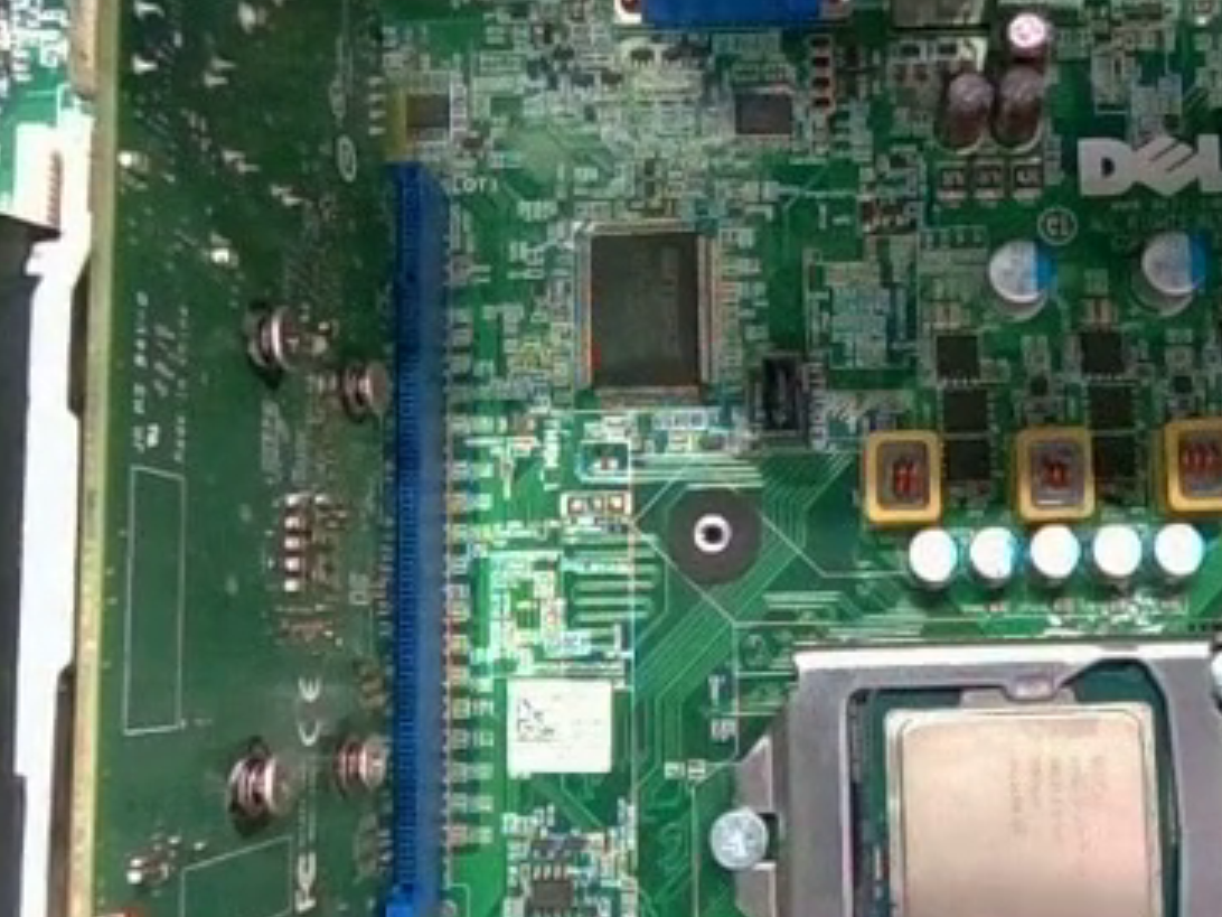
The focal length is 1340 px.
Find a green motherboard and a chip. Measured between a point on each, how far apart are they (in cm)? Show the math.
Green motherboard: pixel (820, 371), depth: about 17.1 cm
Chip: pixel (639, 270), depth: about 17.1 cm
Offset in the image plane: about 2.7 cm
Depth offset = 17.1 - 17.1 = 0.0 cm
Total distance = sqrt(offset in the image plane^2 + depth offset^2) = sqrt(2.7^2 + 0.0^2) = 2.7 cm
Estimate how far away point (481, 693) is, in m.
0.168
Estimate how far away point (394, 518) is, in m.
0.159
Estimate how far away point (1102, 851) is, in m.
0.159
